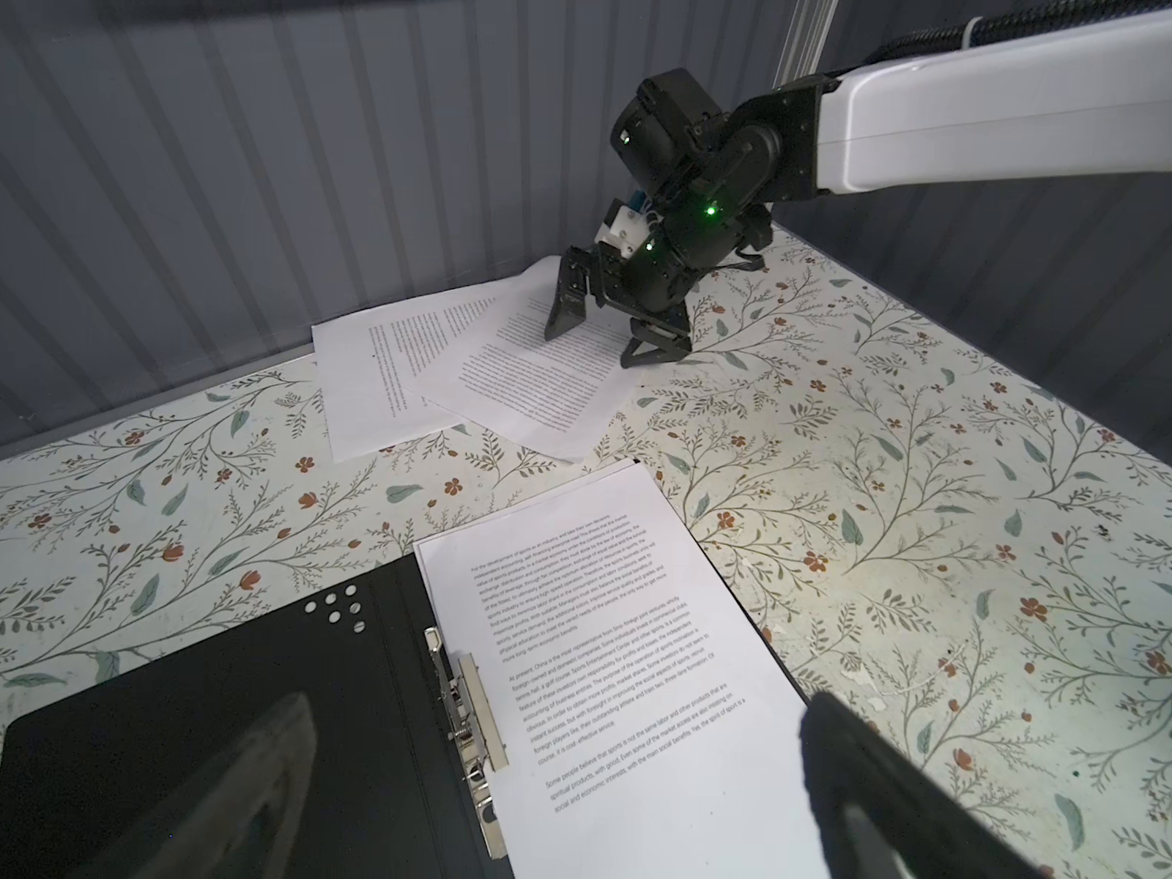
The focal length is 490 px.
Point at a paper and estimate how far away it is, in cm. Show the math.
Pixel: (639, 691)
Edges: (502, 737), (771, 656)
Span in pixels = sqrt((771 - 502)**2 + (737 - 656)**2) = 281 px
Physical span ~ 19.8 cm
Distance = focal length * physical span / span in pixels = 490 * 19.8 / 281 = 34.5 cm
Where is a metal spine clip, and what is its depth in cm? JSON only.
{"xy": [474, 734], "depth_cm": 32.2}
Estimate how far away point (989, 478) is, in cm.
46.1
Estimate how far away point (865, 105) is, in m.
0.270
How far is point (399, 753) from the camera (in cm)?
31.8
